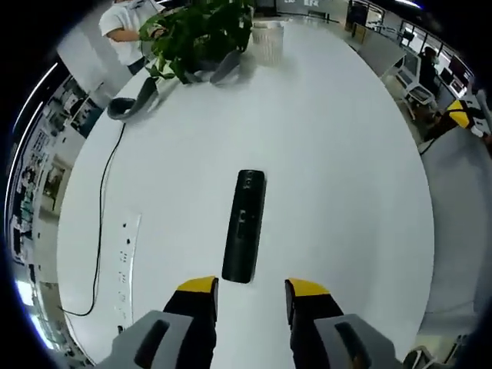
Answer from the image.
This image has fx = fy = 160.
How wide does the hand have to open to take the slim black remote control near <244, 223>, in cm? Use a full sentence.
Measured across, the slim black remote control near <244, 223> comes to 4.0 cm.
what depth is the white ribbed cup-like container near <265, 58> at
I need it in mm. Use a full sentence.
Measured from the camera, the white ribbed cup-like container near <265, 58> is 322 mm away.
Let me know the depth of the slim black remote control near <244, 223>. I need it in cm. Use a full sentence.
In camera coordinates, the slim black remote control near <244, 223> has a depth of 20.9 cm.
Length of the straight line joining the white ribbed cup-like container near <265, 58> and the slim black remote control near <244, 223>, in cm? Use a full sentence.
The distance separating the white ribbed cup-like container near <265, 58> and the slim black remote control near <244, 223> is roughly 43.1 cm.
